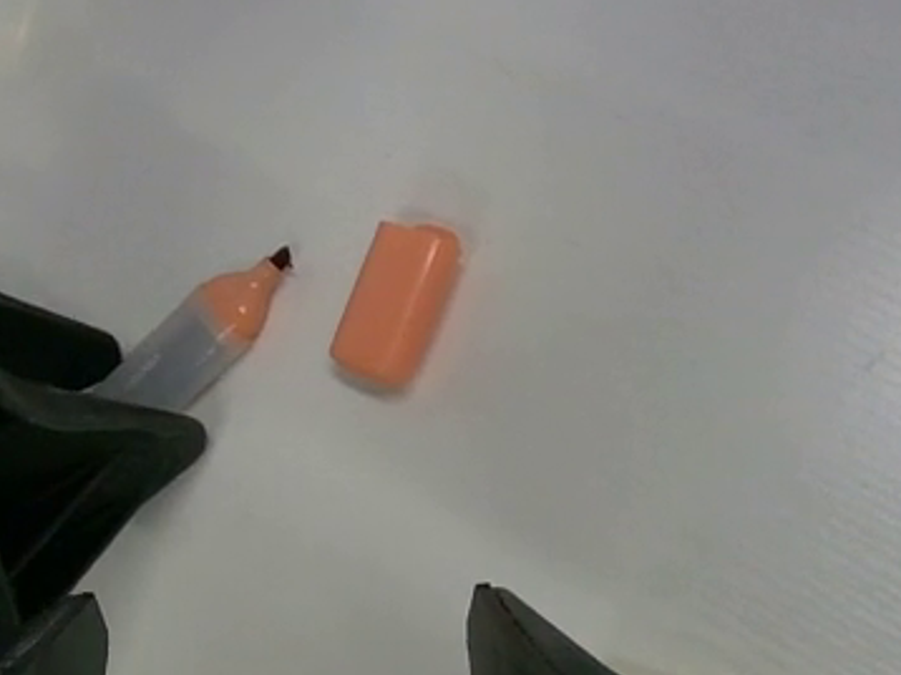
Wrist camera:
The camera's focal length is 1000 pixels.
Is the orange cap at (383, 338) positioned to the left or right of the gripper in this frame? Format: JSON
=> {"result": "right"}
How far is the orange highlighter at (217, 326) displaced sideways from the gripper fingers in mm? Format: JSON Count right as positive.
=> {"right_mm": -24}
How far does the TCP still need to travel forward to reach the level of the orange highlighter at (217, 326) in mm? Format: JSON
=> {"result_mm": 142}
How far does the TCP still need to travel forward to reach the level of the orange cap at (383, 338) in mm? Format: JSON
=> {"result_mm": 111}
